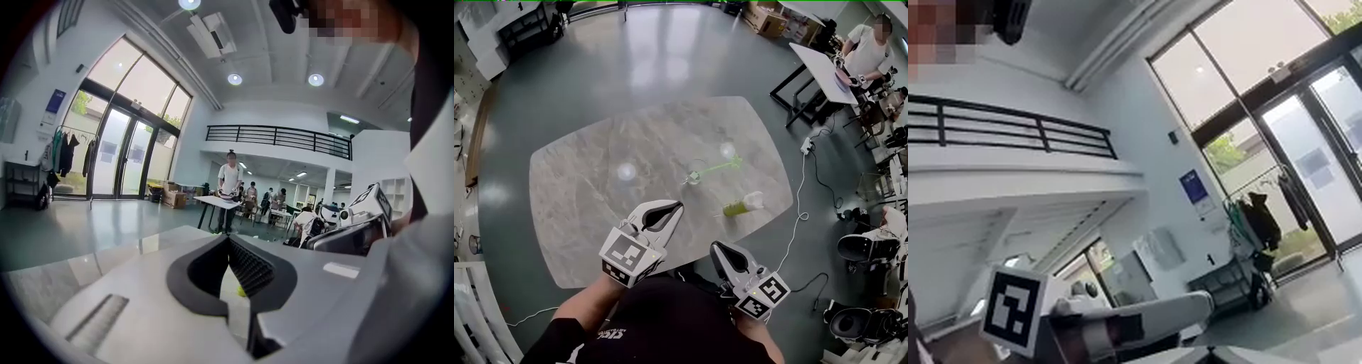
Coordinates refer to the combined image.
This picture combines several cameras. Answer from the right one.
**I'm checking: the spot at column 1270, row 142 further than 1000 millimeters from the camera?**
yes

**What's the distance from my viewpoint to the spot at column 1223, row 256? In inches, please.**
approximately 126.4 inches

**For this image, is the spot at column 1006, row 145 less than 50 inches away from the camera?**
no

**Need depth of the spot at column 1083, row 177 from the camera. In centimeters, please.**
approximately 319.3 centimeters

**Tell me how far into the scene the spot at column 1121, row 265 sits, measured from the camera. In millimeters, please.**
approximately 3851 millimeters

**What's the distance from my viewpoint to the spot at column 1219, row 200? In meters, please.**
approximately 3.301 meters

